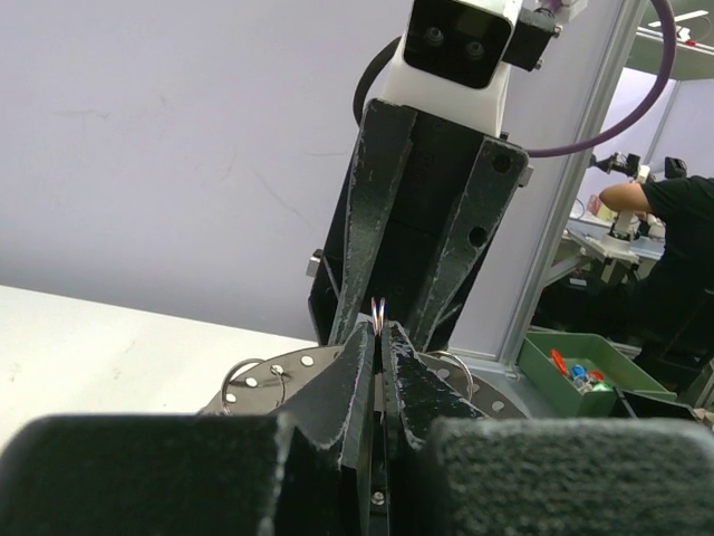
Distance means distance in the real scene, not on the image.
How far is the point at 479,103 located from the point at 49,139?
78.3 cm

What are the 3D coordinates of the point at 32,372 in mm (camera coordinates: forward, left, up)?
(623, 404, -130)

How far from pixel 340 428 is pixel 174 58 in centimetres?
79.5

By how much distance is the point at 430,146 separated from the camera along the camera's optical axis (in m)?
0.22

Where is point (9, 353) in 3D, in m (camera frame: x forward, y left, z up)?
(0.652, 0.453, -0.111)

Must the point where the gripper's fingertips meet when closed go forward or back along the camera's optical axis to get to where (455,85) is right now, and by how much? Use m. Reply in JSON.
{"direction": "forward", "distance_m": 0.073}

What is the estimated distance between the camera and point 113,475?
3.2 centimetres

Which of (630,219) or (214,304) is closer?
(214,304)

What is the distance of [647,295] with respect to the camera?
5.871 feet

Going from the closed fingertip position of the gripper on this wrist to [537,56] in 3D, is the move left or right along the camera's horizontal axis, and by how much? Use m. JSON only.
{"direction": "right", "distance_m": 0.072}

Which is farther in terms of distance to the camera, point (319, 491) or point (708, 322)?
point (708, 322)

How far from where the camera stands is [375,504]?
0.370 feet

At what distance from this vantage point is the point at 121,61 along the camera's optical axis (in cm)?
74.2

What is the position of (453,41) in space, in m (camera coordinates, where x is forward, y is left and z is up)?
(0.210, -0.042, 0.099)

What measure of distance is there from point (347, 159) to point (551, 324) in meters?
2.06

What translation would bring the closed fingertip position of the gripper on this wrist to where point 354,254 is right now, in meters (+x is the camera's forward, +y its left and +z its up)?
(0.049, 0.009, 0.026)

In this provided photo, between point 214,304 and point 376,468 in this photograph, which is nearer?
point 376,468

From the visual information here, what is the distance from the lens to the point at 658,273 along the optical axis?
172.7 centimetres

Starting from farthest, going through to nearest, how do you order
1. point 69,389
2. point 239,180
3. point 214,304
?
point 214,304, point 239,180, point 69,389

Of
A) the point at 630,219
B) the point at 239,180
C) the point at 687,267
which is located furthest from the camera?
the point at 630,219

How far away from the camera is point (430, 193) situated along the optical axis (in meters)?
0.22

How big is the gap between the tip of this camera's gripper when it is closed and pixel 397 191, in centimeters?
9.6

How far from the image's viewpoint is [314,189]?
805 mm

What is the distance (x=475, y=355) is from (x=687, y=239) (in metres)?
1.16

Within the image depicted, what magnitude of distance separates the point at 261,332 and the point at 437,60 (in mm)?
672

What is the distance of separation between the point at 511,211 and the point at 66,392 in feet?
2.27

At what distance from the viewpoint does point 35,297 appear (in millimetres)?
792
